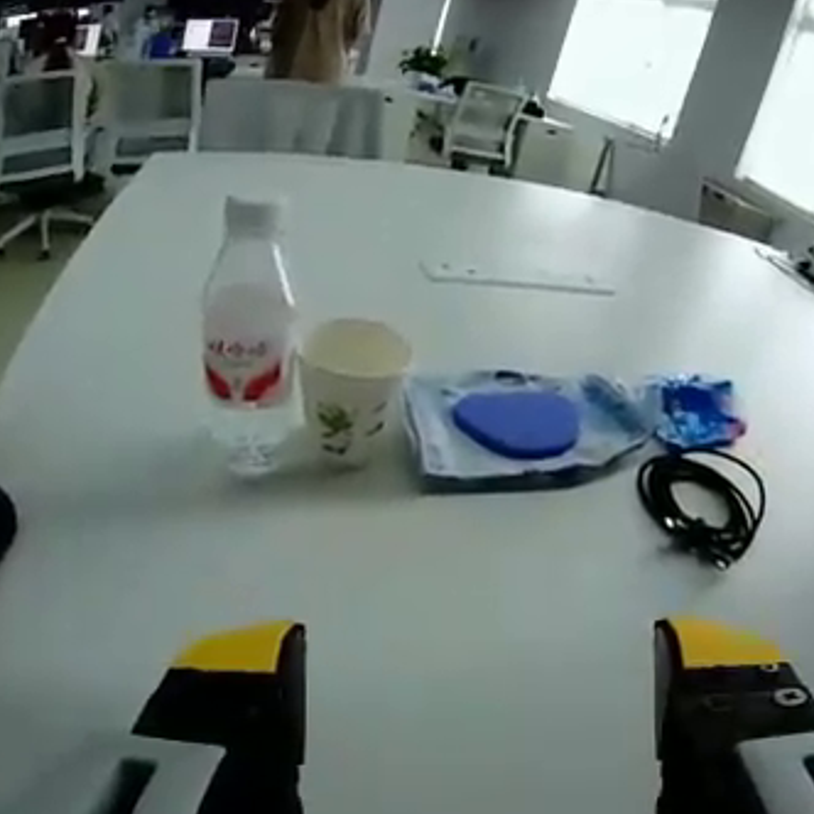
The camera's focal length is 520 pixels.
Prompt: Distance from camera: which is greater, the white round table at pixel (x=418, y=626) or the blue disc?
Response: blue disc

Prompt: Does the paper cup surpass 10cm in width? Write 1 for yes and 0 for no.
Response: 0

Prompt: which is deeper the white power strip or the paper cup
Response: white power strip

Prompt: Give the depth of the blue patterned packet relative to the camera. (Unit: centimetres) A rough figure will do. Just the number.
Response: 50

